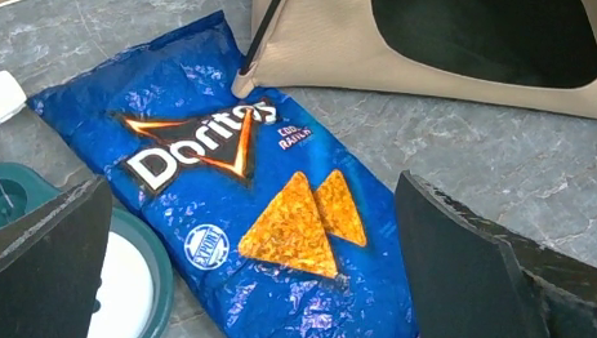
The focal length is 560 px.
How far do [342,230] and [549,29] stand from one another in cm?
33.7

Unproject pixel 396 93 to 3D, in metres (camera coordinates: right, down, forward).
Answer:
(0.088, -0.069, 0.507)

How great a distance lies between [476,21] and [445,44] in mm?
50

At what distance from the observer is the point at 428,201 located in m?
0.12

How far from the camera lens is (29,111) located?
41.5 centimetres

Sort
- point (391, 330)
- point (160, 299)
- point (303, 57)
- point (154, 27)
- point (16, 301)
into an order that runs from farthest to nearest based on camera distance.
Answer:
point (154, 27)
point (303, 57)
point (391, 330)
point (160, 299)
point (16, 301)

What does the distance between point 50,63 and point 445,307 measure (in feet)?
1.35

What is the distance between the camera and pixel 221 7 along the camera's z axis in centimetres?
50.3

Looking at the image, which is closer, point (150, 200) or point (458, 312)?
point (458, 312)

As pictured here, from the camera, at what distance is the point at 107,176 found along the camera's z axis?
0.37m

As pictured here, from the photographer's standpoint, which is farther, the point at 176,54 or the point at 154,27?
the point at 154,27

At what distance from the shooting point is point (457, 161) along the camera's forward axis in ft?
1.61

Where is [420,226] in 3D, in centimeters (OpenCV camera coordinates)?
(2.7, 1.3, 13.0)

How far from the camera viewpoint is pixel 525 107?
0.52 m

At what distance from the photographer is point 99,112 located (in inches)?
15.22

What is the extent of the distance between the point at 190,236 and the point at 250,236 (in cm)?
3.9

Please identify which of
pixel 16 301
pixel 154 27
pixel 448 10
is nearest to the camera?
pixel 16 301

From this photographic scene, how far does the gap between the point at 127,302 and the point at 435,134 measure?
0.961 ft

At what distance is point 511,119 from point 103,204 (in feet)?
1.51

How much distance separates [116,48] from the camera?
45.7cm

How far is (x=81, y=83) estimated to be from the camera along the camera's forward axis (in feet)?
1.31

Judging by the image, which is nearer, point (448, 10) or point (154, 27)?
point (154, 27)

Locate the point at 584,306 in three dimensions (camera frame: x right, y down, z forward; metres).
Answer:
(0.034, 0.016, 0.070)
